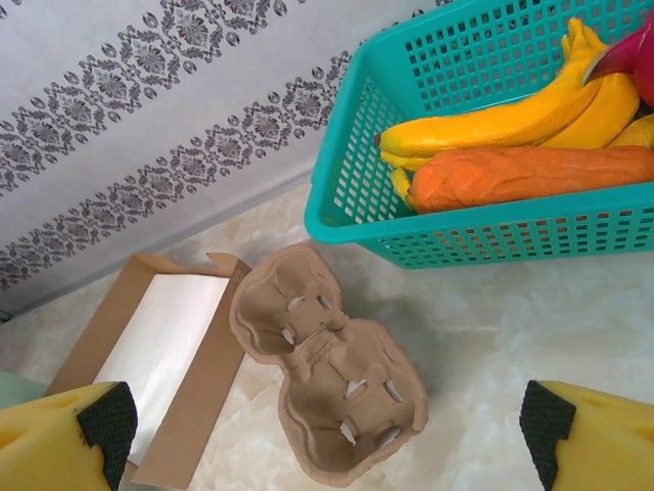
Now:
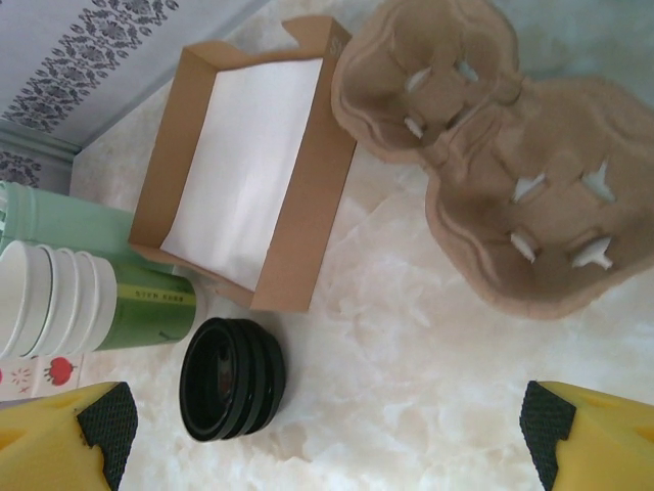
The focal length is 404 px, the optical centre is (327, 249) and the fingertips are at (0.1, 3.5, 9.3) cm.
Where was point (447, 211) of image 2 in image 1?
[292, 402]
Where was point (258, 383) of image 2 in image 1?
out of view
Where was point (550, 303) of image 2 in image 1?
[343, 473]
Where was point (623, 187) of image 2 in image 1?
[401, 392]
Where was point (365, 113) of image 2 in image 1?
[250, 324]
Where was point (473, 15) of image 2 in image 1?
[320, 273]
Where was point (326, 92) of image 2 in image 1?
[227, 305]
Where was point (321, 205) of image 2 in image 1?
[212, 391]
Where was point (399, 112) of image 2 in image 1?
[279, 324]
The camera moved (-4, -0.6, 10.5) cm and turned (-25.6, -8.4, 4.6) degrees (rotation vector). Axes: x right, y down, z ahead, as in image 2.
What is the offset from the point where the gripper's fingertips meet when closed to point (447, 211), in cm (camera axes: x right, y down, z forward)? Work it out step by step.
Same point in image 1: (292, 402)
Lens distortion: small
With the camera's turn undone = (292, 402) rotated by (25.6, 8.4, -4.6) degrees = (357, 214)
Shift in x = 357 - 447 = -90 px
Pixels from centre = 357 - 327 = 30 px
Depth = (focal length * move right - pixels from centre * move ahead) / shift = (404 * (-4) - 30 * 10.5) / (-90) = (-1616 - 315) / (-90) = -1931 / (-90) = 21.5 cm
Right of the camera = (x - centre x) * depth / focal length = (447 - 327) * 21.5 / 404 = 6.4 cm
Down from the camera = (y - centre y) * depth / focal length = (211 - 249) * 21.5 / 404 = -2.0 cm
Offset = (right, down, depth) - fingertips = (6.4, -2.0, 21.5) - (0.1, 3.5, 9.3) = (6.3, -5.5, 12.2) cm
Between the fingers? no
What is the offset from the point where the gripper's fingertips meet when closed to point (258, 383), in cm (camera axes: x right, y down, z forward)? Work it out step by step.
Same point in image 1: out of view, so can't triangulate
Depth by eye ~ 28.1 cm
Right of the camera = (x - centre x) * depth / focal length = (258 - 327) * 28.1 / 404 = -4.8 cm
Down from the camera = (y - centre y) * depth / focal length = (383 - 249) * 28.1 / 404 = 9.3 cm
Offset = (right, down, depth) - fingertips = (-4.8, 9.3, 28.1) - (0.1, 3.5, 9.3) = (-4.9, 5.8, 18.8) cm
Between the fingers? no
